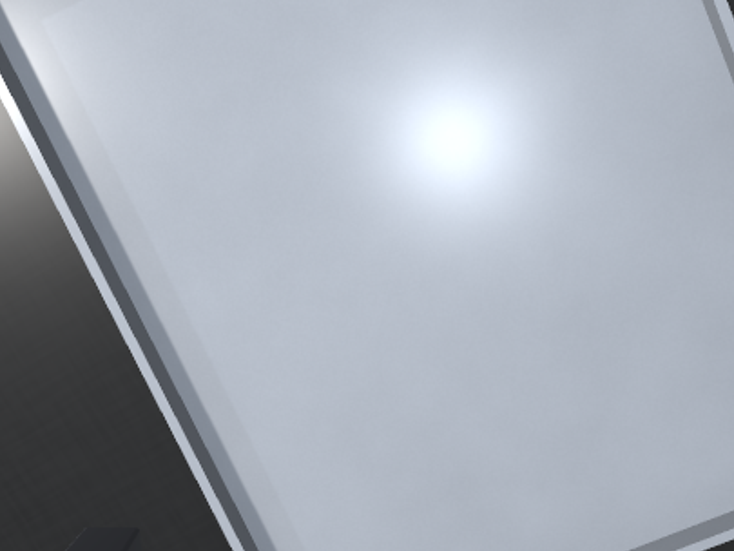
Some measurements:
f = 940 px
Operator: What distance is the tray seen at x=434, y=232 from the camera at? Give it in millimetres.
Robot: 236 millimetres
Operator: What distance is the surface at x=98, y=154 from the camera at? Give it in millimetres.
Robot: 241 millimetres
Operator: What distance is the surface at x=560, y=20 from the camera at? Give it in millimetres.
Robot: 225 millimetres
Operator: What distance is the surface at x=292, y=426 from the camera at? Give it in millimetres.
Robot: 249 millimetres
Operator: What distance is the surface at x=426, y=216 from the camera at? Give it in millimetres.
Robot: 236 millimetres
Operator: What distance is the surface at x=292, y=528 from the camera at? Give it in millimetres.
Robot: 253 millimetres
